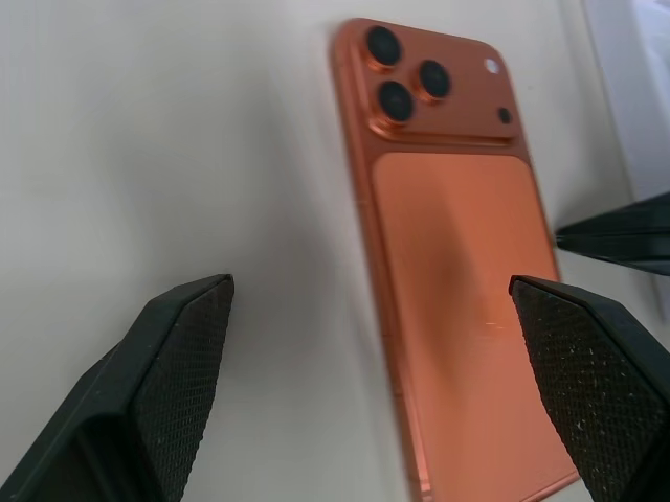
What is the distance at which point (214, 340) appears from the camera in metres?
0.085

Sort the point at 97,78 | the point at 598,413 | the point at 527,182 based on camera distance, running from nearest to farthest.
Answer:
the point at 598,413 → the point at 97,78 → the point at 527,182

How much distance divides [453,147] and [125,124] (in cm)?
9.7

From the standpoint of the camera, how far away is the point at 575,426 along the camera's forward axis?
7.5 centimetres

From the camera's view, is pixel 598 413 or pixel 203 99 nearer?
pixel 598 413

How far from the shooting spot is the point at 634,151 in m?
0.196

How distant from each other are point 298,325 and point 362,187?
0.140ft

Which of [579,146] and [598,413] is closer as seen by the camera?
[598,413]

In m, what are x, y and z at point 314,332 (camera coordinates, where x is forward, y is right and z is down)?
(0.110, -0.005, 0.021)

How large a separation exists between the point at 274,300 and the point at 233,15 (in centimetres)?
8.1

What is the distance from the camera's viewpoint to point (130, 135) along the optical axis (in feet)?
0.318

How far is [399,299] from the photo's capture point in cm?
11.4

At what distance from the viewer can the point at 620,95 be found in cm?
20.0

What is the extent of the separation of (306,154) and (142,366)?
0.077 meters

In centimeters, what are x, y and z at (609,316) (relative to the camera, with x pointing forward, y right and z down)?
(7.0, 4.7, 1.1)

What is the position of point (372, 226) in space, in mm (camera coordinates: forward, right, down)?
(117, 10, -7)

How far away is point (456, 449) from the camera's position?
11.3 cm

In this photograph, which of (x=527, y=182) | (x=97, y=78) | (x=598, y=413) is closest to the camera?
(x=598, y=413)

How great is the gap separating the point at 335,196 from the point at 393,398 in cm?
6.0

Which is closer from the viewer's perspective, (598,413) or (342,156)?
(598,413)

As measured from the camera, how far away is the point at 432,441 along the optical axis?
11.0 cm

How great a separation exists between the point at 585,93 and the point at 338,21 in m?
0.139

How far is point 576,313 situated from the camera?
75 mm
